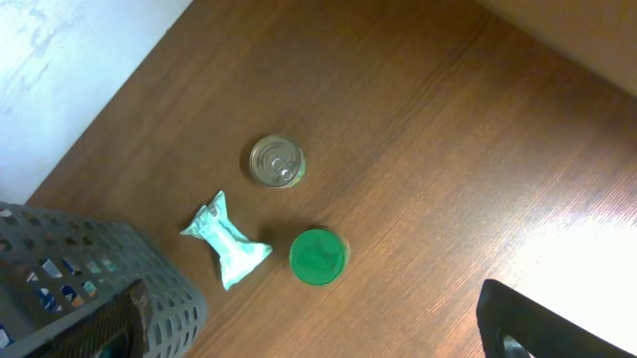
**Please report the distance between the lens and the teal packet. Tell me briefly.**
Looks like 44.2 centimetres.

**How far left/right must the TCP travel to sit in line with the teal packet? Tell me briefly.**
Just about 10.2 centimetres left.

